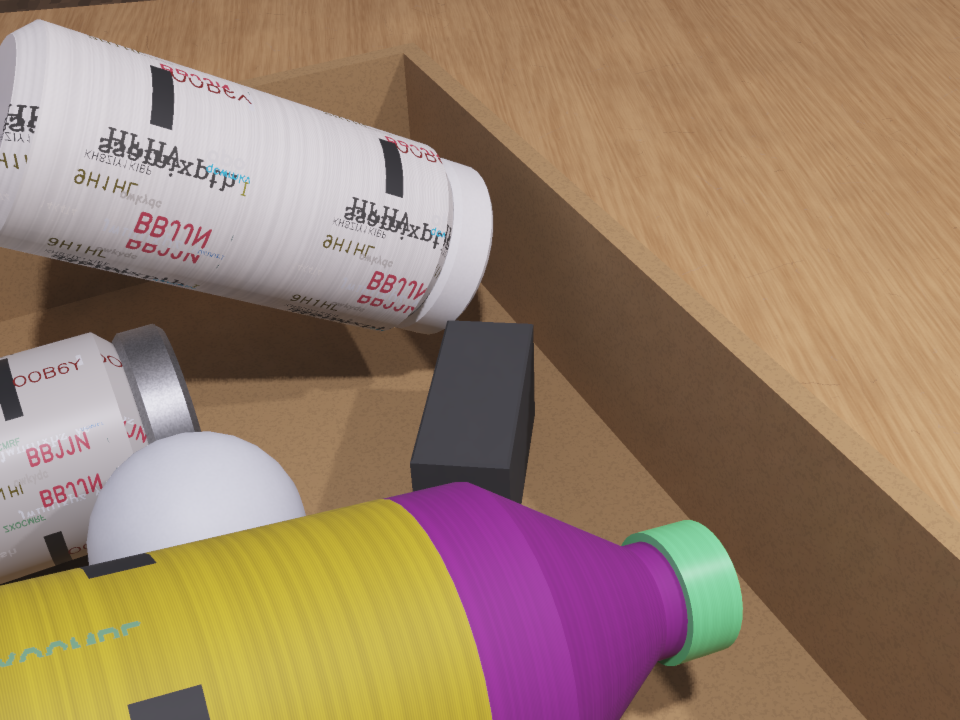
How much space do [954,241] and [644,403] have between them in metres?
0.196

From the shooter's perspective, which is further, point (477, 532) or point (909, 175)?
point (909, 175)

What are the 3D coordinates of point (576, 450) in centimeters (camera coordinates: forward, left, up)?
(40.4, -3.2, -3.0)

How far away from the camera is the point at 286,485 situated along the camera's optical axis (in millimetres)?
319

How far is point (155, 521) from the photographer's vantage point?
297 mm

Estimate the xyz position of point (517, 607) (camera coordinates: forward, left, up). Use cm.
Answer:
(22.3, -0.7, -4.5)

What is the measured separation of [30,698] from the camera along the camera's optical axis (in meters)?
0.191

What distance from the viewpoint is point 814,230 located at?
1.682ft

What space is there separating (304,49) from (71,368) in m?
0.384

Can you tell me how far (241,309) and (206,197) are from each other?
0.143 meters

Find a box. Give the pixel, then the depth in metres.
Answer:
[478,410], 0.361 metres

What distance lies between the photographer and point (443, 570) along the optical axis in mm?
223

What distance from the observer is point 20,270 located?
0.470 meters

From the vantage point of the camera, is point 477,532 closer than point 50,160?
Yes

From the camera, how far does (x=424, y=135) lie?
0.496 meters

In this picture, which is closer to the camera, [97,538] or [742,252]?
[97,538]

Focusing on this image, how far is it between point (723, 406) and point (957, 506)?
98mm

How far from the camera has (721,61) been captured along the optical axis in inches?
25.64
